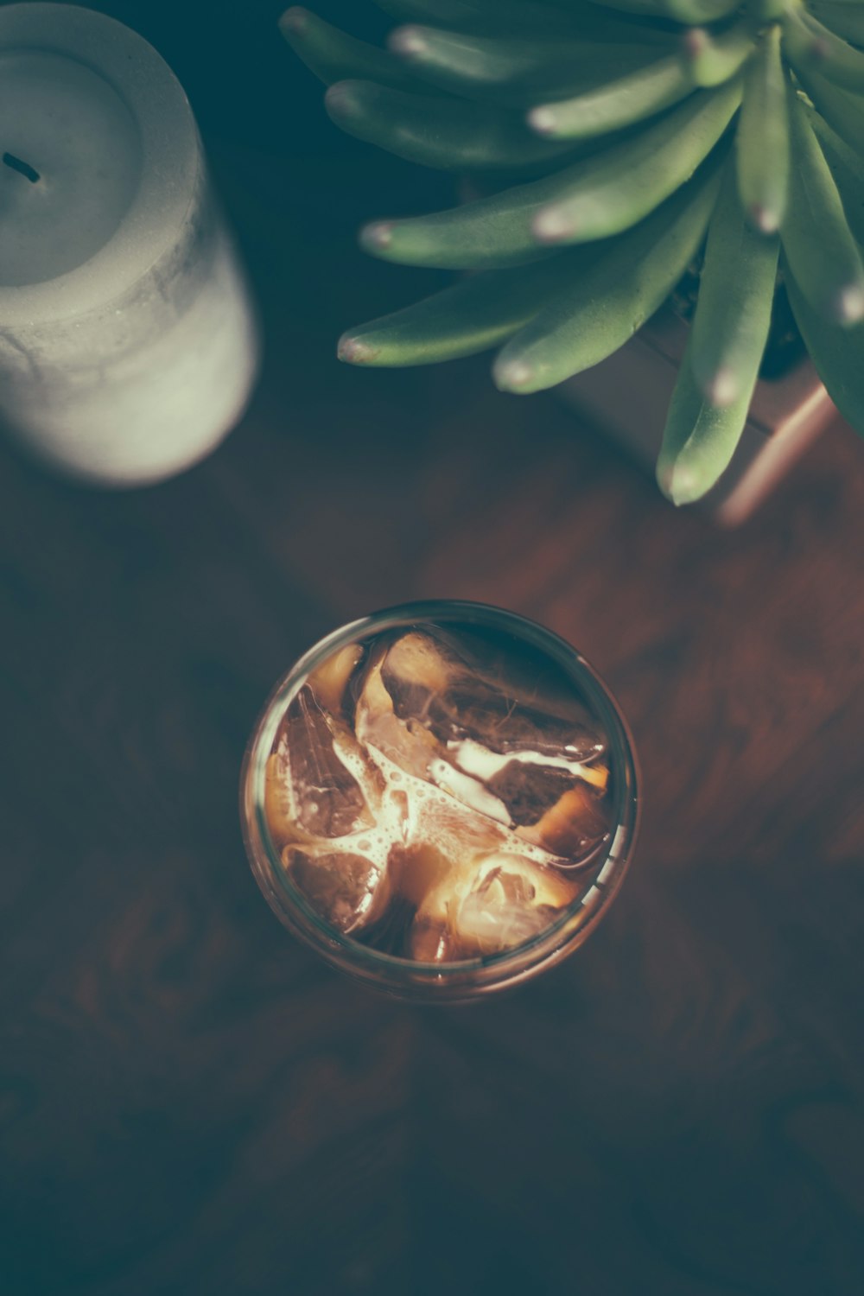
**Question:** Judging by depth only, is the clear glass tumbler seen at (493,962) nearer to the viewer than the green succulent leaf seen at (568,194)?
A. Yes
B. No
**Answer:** B. No

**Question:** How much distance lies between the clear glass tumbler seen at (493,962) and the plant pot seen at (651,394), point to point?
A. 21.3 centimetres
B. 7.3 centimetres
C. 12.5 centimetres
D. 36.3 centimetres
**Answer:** C. 12.5 centimetres

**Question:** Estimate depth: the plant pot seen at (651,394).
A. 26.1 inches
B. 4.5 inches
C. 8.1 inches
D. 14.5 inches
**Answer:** D. 14.5 inches

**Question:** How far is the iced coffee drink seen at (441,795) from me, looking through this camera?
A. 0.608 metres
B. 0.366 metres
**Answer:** B. 0.366 metres

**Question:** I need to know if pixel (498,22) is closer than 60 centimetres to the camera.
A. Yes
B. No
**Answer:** A. Yes

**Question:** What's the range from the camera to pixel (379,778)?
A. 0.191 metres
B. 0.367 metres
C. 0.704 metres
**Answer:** B. 0.367 metres

